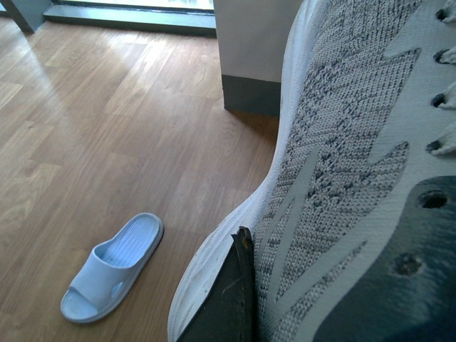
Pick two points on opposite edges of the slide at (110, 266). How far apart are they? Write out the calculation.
Actual size ≈ 9.8 cm
Opposite edges: (90, 253), (134, 282)
Apparent size = √((134 − 90)² + (282 − 253)²) = 53 px
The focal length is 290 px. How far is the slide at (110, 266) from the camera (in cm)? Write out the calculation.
Distance from the camera = focal length × actual size ÷ apparent size = 290 × 9.8 ÷ 53 = 53.6 cm
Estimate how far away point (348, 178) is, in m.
0.073
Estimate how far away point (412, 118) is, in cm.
7.0
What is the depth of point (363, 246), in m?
0.062
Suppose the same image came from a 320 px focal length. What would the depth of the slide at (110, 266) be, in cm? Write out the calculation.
Distance from the camera = focal length × actual size ÷ apparent size = 320 × 9.8 ÷ 53 = 59.2 cm
